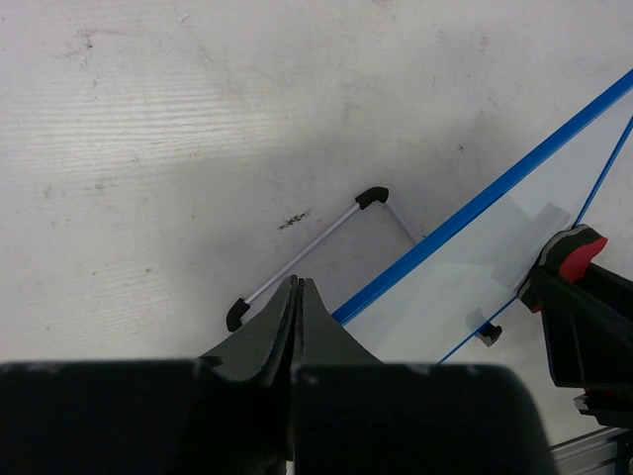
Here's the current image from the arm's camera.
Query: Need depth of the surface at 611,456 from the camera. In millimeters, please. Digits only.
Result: 441
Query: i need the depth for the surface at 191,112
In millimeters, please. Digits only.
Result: 256
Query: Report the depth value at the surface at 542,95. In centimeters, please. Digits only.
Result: 32.4
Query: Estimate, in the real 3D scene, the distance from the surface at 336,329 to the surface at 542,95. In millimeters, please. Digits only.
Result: 329
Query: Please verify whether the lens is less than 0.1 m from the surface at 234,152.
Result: no
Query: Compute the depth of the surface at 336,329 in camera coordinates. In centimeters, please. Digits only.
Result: 9.3
